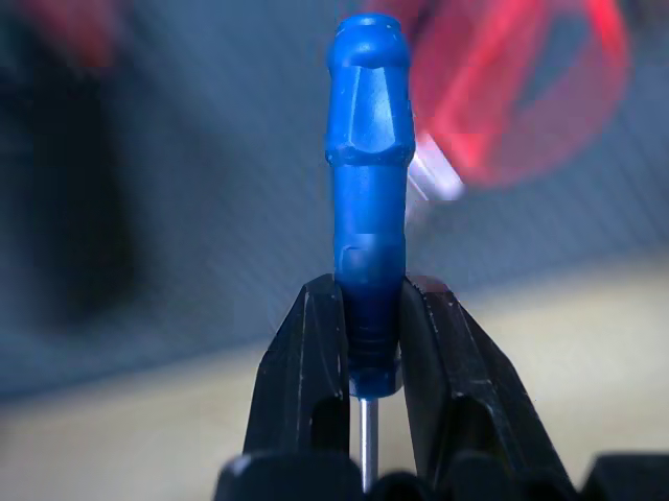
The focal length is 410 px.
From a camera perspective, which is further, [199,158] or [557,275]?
[557,275]

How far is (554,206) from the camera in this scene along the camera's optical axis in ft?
1.027

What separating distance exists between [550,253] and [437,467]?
322 millimetres

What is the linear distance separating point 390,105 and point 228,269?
22.9 cm

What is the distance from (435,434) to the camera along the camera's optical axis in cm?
6.8

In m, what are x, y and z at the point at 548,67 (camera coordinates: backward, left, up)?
(-0.245, -0.128, 0.113)

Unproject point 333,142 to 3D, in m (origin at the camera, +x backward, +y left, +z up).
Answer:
(-0.092, 0.000, 0.025)

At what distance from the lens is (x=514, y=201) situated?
0.304 metres

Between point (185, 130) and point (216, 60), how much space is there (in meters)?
0.043

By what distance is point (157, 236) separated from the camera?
27.0 centimetres

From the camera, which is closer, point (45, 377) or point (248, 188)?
point (248, 188)

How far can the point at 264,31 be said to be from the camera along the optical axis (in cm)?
20.7

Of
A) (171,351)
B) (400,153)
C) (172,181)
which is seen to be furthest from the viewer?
(171,351)

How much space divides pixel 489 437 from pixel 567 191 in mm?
298

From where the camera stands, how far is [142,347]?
0.331 m

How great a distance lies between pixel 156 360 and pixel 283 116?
0.762 feet

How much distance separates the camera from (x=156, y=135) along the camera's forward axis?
0.229 m

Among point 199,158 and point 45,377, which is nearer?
point 199,158

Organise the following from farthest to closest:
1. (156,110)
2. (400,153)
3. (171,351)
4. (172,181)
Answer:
(171,351)
(172,181)
(156,110)
(400,153)

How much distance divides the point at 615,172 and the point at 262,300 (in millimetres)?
282

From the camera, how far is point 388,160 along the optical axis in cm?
9.0

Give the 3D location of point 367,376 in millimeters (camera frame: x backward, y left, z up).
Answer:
(-97, -8, -29)

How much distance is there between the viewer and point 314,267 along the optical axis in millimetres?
308
